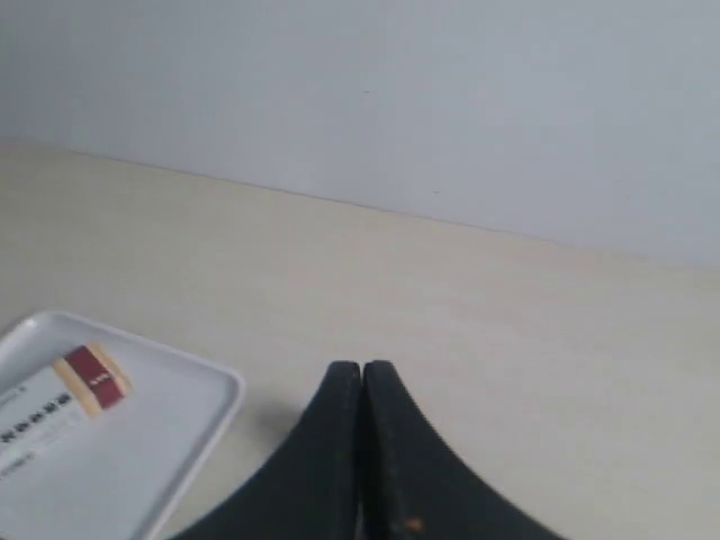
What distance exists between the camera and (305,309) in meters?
0.604

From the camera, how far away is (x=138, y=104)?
0.724 meters

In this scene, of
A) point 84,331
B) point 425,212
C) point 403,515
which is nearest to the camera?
point 403,515

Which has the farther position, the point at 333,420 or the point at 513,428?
the point at 513,428

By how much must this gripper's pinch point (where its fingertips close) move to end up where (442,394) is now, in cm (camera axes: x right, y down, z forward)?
(7.8, 10.4, 40.7)

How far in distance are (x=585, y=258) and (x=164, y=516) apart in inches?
20.46

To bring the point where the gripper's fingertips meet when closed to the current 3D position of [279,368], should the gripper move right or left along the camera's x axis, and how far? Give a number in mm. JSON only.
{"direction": "left", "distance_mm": 79}

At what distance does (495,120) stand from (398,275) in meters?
0.201

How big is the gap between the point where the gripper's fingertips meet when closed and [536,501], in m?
0.403

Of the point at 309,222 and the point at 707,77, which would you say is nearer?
the point at 707,77

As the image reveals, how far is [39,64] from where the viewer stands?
28.50 inches

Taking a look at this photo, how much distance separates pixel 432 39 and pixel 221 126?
0.982 feet

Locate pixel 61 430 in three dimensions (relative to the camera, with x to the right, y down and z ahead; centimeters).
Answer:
(-25.4, 15.5, 47.8)

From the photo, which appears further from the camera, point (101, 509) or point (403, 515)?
point (101, 509)

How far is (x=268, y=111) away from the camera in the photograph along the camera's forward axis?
2.211 feet

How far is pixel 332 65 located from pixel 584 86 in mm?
260

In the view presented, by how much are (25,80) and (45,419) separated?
501mm

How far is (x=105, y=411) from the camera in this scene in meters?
0.508

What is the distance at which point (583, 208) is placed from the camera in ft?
2.114

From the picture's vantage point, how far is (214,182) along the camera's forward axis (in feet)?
2.532

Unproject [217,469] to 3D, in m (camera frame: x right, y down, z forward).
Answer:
(-0.119, 0.186, 0.471)

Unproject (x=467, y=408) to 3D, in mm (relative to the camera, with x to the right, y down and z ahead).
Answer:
(101, 148, 516)

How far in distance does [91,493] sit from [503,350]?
1.286ft

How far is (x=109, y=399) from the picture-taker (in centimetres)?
50.4

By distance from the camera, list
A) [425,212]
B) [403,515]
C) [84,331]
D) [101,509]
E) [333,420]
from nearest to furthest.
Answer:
[403,515] < [333,420] < [101,509] < [84,331] < [425,212]

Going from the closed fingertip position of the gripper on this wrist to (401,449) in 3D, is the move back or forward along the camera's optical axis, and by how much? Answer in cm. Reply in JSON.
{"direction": "back", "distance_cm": 3.8}

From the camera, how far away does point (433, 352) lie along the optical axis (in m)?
0.562
